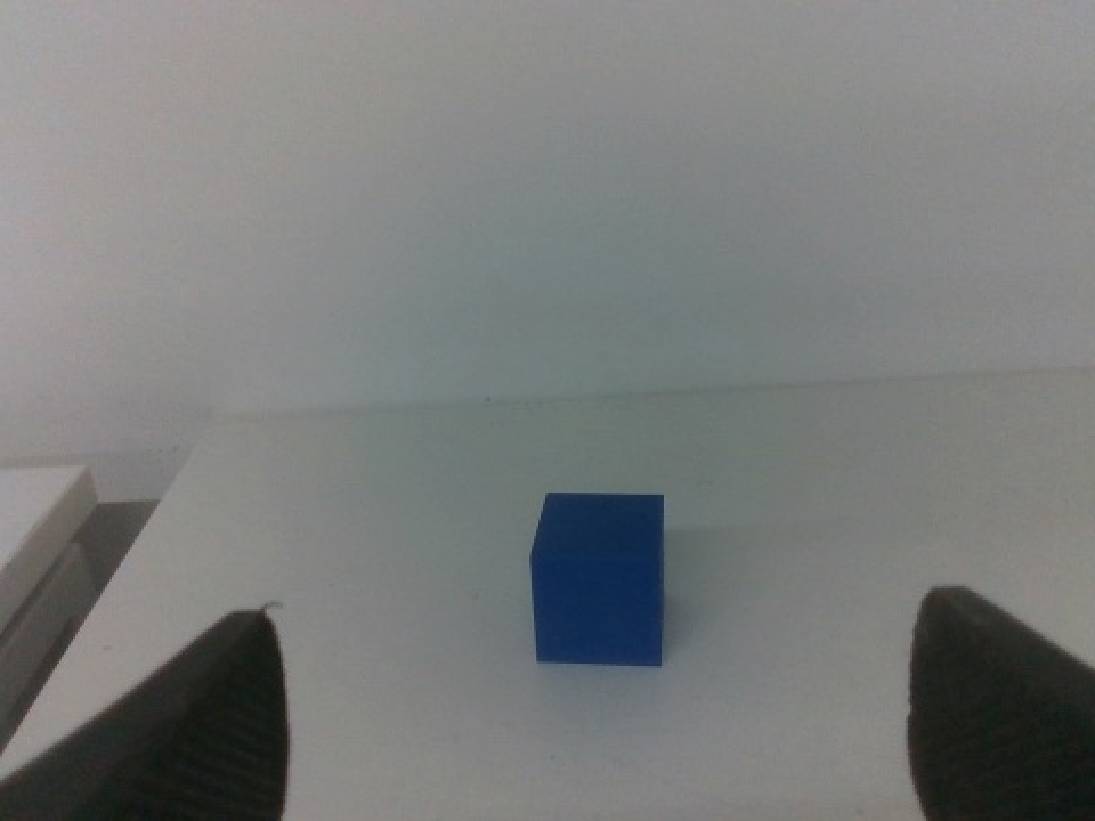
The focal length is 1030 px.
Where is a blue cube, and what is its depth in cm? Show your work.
Position in the image: (598, 580)
Edges: (595, 664), (598, 492)
Size in pixels = sqrt((598 - 595)^2 + (664 - 492)^2) = 172 px
Real size ≈ 6.9 cm
Distance from the camera = focal length * real size / size in pixels = 1030 * 6.9 / 172 = 41.3 cm
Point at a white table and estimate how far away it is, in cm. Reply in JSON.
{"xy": [975, 491], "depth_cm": 52.0}
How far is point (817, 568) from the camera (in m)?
0.47
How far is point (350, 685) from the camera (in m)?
0.41
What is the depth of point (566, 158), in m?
0.58
